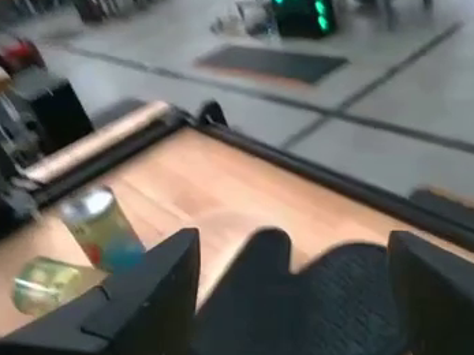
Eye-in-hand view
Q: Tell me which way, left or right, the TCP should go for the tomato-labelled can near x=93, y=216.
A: left
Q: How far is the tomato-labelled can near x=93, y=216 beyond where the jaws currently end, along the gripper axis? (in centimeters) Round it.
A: 35
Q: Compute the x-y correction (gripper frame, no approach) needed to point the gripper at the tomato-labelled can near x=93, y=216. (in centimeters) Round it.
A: 19 left, then 17 down
